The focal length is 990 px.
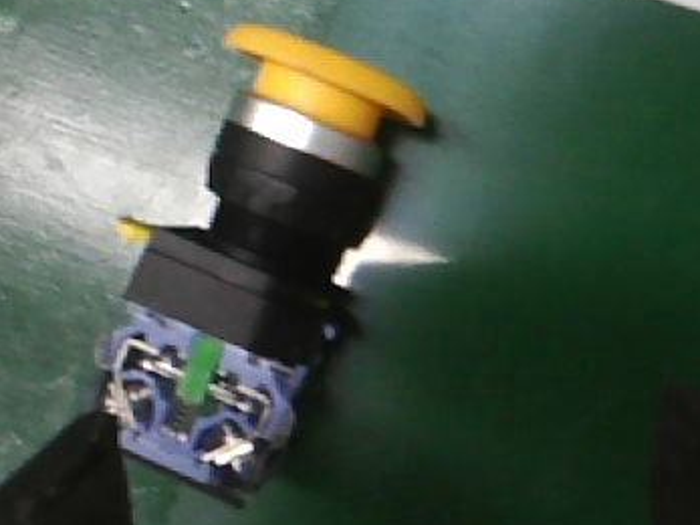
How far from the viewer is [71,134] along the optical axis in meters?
0.202

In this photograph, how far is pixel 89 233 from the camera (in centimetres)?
20.2

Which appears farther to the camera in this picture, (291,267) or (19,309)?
(19,309)

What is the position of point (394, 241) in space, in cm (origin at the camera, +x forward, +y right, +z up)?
(19.5, 0.9, 0.4)

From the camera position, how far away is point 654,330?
18.9cm

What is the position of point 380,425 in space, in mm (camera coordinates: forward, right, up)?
(194, 6, -31)

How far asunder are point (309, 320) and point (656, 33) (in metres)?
0.087

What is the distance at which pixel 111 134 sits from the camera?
7.92 inches

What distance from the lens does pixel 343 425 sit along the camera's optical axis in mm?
195

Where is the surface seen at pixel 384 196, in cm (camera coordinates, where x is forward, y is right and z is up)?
(19.5, 0.7, 1.3)

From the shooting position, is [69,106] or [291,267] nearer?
[291,267]

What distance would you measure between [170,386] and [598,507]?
8.3 centimetres

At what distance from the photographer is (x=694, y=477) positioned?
0.101 m

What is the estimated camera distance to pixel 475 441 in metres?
0.192

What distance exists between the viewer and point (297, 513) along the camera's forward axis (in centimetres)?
19.5

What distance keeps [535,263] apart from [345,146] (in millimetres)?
45

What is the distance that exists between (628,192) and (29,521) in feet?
0.442

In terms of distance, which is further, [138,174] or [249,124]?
[138,174]

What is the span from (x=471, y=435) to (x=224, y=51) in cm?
9.0

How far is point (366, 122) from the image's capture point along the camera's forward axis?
0.599 ft

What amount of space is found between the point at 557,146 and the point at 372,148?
0.121ft
